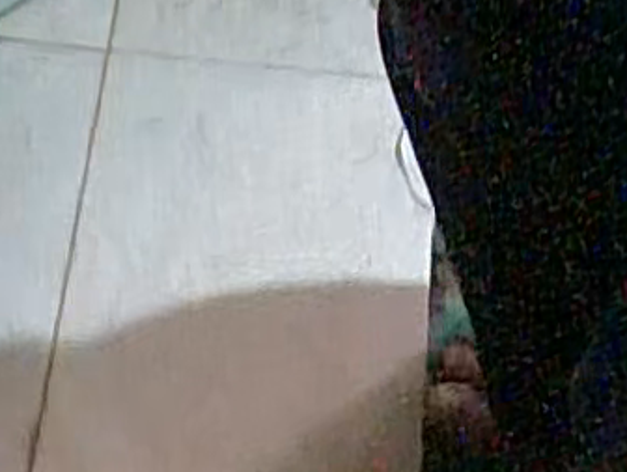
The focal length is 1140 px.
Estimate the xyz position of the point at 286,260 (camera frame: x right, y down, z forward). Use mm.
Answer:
(-13, 11, 536)

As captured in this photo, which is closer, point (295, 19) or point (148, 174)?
point (148, 174)

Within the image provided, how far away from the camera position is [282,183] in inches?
22.19

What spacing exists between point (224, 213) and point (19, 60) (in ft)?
0.447

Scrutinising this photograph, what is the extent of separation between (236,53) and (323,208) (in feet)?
0.315

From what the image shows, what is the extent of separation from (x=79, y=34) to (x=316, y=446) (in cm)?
25.6

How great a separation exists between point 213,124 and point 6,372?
0.162 meters

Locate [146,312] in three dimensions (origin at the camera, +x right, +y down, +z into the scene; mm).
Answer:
(-76, 35, 514)

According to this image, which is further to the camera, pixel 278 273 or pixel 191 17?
pixel 191 17

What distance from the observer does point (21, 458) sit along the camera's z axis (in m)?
0.488

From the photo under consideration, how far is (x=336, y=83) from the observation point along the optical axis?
0.595 m

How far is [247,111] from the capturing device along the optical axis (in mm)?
574

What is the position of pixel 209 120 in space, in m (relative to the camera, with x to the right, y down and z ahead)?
(-0.051, -0.057, 0.565)

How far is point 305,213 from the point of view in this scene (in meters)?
0.550

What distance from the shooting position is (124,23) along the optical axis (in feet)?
1.867

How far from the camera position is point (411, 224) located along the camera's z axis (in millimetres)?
556

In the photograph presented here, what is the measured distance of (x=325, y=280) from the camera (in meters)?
0.535

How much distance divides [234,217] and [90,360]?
9.8cm

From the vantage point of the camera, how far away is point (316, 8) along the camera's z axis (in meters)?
0.607

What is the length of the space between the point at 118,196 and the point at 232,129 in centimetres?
7.2
